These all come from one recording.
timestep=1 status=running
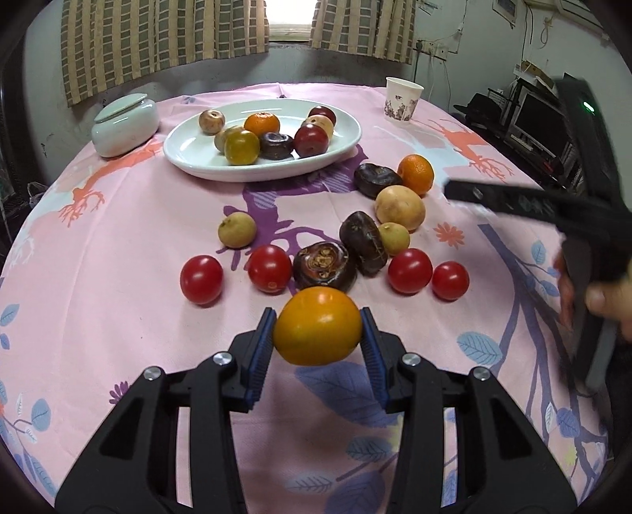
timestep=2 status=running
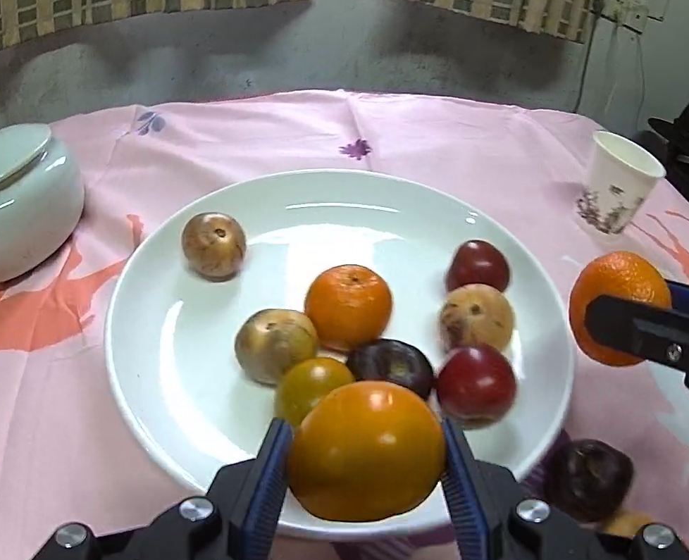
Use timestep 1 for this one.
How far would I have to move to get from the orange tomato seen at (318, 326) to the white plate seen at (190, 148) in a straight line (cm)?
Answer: About 29.4 cm
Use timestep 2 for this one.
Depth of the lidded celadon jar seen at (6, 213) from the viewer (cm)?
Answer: About 22.6 cm
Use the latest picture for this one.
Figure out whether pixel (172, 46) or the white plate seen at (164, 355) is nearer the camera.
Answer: The white plate seen at (164, 355)
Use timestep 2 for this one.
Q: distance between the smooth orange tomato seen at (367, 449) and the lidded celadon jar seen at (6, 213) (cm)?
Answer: About 28.4 cm
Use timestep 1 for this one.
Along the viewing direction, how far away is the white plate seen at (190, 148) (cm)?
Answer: About 27.1 cm
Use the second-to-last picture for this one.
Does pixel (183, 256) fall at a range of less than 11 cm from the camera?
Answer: Nope
